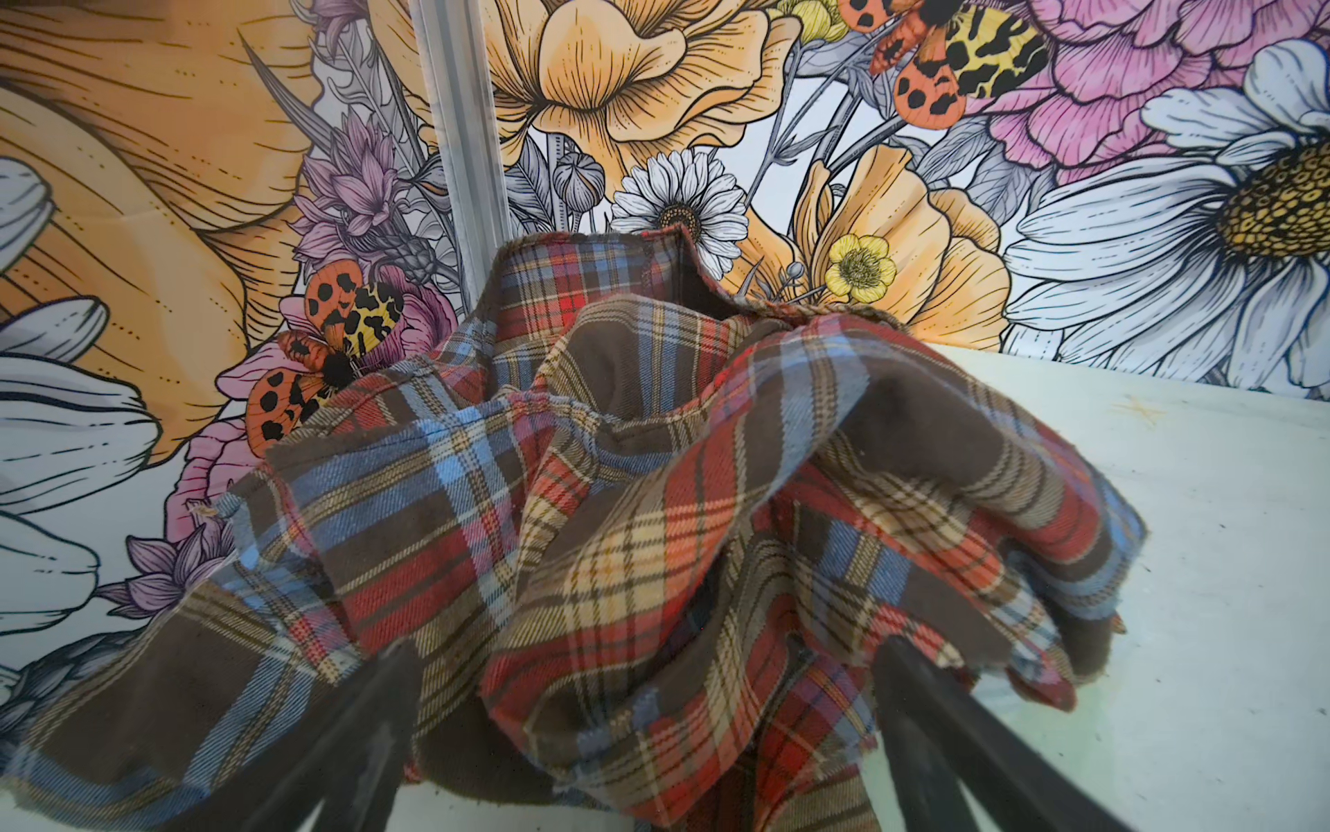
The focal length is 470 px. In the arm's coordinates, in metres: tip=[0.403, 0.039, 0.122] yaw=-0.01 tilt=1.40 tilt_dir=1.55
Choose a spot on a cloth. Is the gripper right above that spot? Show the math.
Cloth: at (672, 489)
Going straight down, the gripper lands at: (640, 736)
Error right in the image ≈ 0.007 m
Error up in the image ≈ 0.030 m
Image right, in the arm's axes = (cos(yaw), sin(yaw)) = (cos(-0.01), sin(-0.01)) = (1.000, -0.010)
Image up, in the arm's axes = (-sin(yaw), cos(yaw)) = (0.010, 1.000)
Move = error right * image right + error up * image up = 0.007 * (1.000, -0.010) + 0.030 * (0.010, 1.000) = (0.007, 0.030) m
Target = tip + move = (0.403, 0.039) + (0.007, 0.030) = (0.410, 0.069) m
Distance to move = sqrt(0.007^2 + 0.030^2) = 0.031 m
Lined up (within 0.02 m)? 0.031 >= 0.02, so no
